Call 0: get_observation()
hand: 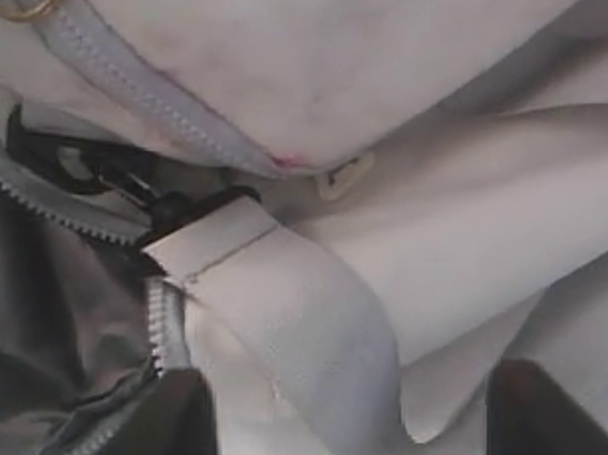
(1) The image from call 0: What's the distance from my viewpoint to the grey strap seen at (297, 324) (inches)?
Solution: The scene depth at the grey strap seen at (297, 324) is 10.2 inches.
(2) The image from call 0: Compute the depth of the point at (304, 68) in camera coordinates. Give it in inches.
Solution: The estimated depth of the point at (304, 68) from the camera is 10.9 inches.
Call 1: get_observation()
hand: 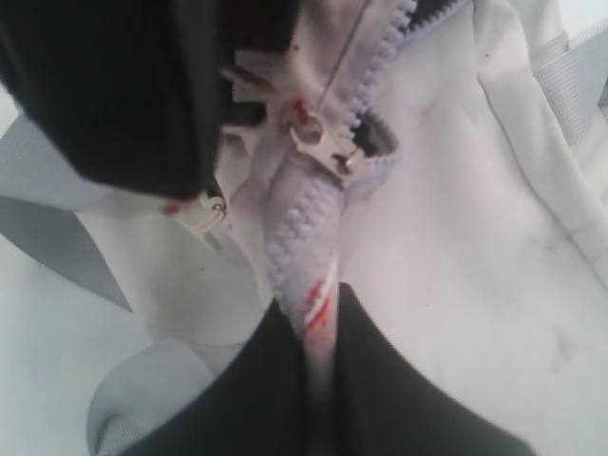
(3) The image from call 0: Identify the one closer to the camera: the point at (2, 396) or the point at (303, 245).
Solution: Looking at the point at (2, 396) and the point at (303, 245), what sits nearer the lens is the point at (303, 245).
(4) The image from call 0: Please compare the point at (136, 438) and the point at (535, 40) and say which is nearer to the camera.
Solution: Depth-wise, of the point at (136, 438) and the point at (535, 40), the nearer is the point at (136, 438).
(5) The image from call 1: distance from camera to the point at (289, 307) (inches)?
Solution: The point at (289, 307) appears at a camera distance of 4.0 inches.
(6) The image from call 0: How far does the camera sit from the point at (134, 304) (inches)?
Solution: The distance from the camera to the point at (134, 304) comes out to 13.7 inches.
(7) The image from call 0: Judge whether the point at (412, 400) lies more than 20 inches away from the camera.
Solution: no
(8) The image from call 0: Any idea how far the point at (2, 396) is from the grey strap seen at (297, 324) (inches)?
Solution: The point at (2, 396) and the grey strap seen at (297, 324) sit about 5.7 inches from each other.
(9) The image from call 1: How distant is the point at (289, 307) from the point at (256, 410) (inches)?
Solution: The estimated distance from the point at (289, 307) to the point at (256, 410) is 1.4 inches.
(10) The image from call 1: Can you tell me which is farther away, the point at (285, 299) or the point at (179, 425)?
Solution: Of the point at (285, 299) and the point at (179, 425), the more distant from the viewpoint is the point at (285, 299).
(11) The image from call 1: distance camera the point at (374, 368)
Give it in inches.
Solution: In camera coordinates, the point at (374, 368) has a depth of 3.1 inches.
